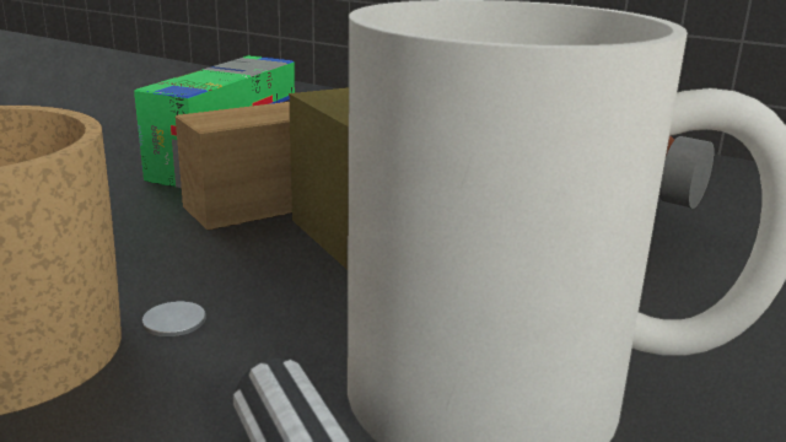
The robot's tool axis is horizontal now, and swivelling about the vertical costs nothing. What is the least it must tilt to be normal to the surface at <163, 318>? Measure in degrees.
90 deg
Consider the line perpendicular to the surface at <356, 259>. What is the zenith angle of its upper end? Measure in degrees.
90 deg
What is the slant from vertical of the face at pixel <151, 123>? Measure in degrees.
0 deg
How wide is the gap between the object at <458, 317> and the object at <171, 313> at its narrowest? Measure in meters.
0.058 m
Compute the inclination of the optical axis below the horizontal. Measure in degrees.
23 deg
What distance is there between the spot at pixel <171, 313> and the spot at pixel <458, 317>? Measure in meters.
0.127 m
